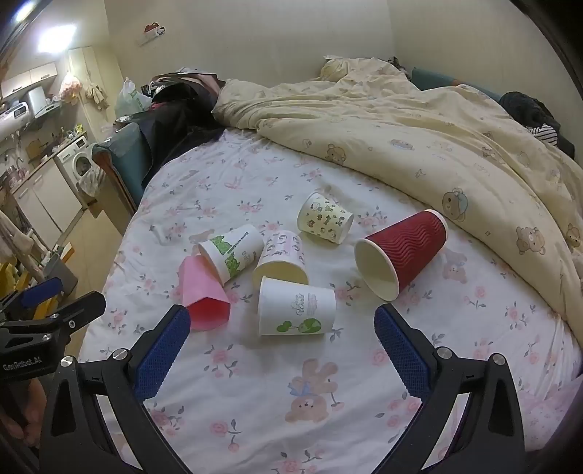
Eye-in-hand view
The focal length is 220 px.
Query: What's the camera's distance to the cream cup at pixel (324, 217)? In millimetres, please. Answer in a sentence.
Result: The cream cup at pixel (324, 217) sits 324 millimetres from the camera.
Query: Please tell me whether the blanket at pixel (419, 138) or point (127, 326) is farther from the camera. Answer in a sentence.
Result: As for the blanket at pixel (419, 138) and point (127, 326), the farther away is the blanket at pixel (419, 138).
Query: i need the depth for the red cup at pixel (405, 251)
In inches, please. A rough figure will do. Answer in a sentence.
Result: Seen from the camera, the red cup at pixel (405, 251) lies at a depth of 9 inches.
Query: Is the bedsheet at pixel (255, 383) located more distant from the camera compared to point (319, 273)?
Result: no
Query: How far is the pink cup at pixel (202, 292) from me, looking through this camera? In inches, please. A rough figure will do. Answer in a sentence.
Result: The pink cup at pixel (202, 292) lies at roughly 10 inches from the camera.
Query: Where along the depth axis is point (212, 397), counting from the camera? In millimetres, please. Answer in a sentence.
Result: Point (212, 397) appears at a camera distance of 206 millimetres.
